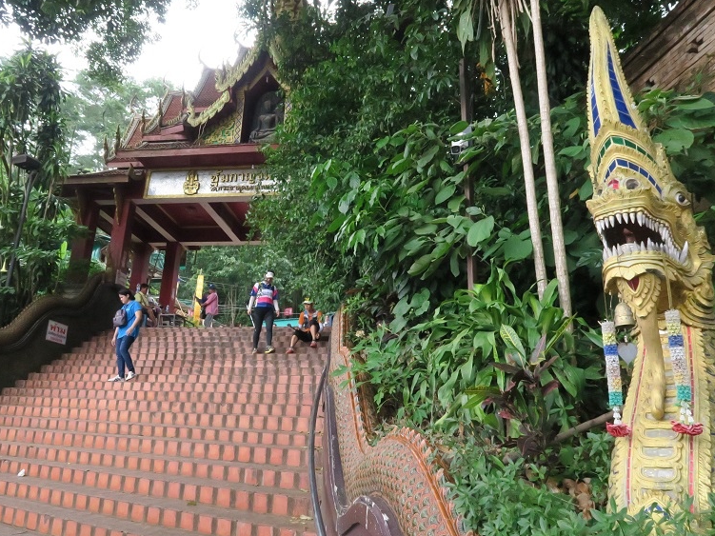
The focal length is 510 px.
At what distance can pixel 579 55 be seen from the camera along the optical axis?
5.01 metres

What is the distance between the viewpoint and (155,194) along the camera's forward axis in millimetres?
11525

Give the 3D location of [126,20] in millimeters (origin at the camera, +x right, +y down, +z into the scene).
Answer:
(-3485, -3726, 7570)

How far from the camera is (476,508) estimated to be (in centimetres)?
178

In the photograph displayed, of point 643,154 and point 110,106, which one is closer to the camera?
point 643,154

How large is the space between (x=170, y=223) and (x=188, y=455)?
34.1 feet

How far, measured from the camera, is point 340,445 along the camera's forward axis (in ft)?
11.2

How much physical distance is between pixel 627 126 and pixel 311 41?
20.1 feet

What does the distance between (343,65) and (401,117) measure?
3.77 feet

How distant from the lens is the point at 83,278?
1051 cm

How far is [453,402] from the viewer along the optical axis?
2.84 meters

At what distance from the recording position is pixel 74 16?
698cm

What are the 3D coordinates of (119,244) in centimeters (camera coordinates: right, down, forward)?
(-534, -53, 1130)

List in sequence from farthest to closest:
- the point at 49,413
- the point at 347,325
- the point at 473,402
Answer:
the point at 49,413 > the point at 347,325 > the point at 473,402

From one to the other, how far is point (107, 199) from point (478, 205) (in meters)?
10.6

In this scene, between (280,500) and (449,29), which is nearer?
(280,500)

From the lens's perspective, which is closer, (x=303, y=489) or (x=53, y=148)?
(x=303, y=489)

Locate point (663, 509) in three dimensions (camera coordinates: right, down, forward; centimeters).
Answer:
(93, 74, 161)

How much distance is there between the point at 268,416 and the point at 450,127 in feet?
10.7

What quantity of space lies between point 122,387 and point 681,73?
6.88 meters

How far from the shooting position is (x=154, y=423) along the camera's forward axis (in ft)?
18.0

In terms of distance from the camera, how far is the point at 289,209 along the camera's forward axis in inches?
250

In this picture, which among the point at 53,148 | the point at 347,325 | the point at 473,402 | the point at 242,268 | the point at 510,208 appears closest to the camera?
the point at 473,402
